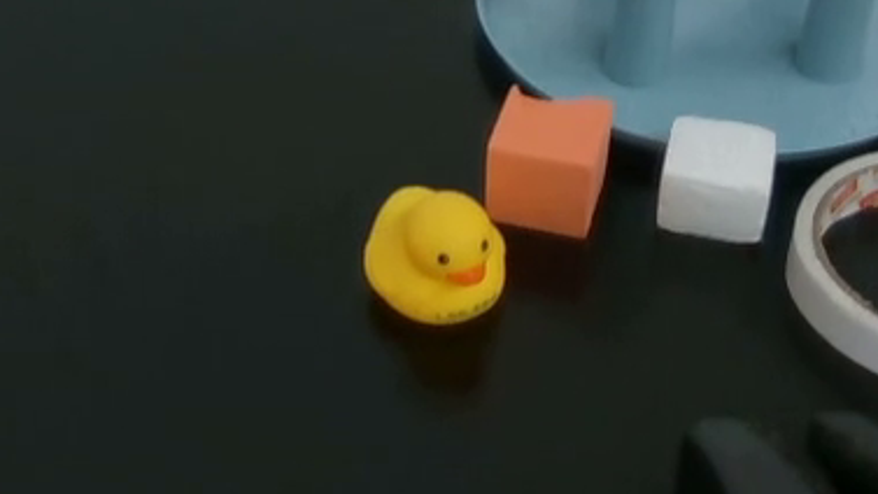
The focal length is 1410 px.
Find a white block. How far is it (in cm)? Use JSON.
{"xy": [718, 159], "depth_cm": 49.0}
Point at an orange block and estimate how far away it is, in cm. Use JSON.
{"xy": [548, 145], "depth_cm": 49.0}
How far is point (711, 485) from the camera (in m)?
0.10
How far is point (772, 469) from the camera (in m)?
0.10
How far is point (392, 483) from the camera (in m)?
0.42
